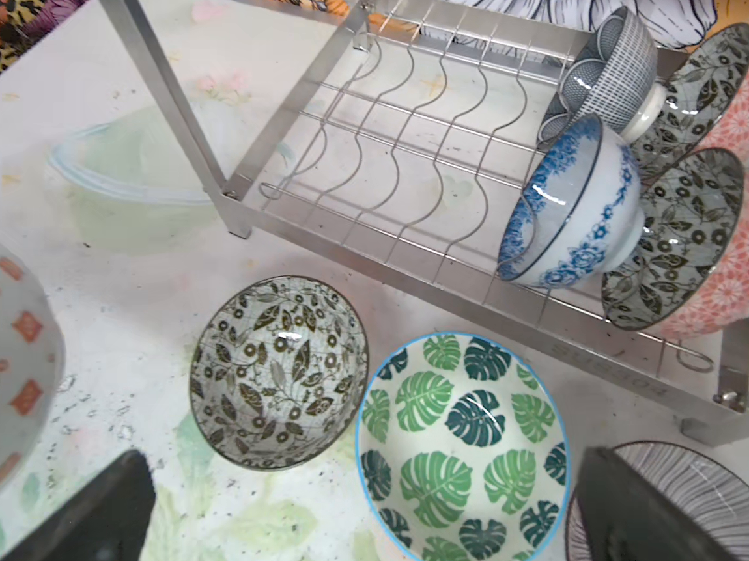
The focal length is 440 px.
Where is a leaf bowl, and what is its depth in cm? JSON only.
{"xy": [462, 453], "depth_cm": 29.2}
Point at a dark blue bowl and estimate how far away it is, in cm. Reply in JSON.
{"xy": [612, 75], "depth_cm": 30.3}
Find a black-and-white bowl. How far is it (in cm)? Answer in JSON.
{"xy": [280, 372], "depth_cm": 32.9}
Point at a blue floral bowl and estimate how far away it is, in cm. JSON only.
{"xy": [578, 203], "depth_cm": 24.0}
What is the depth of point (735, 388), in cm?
25.2
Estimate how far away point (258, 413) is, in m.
0.310
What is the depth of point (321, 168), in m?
0.439
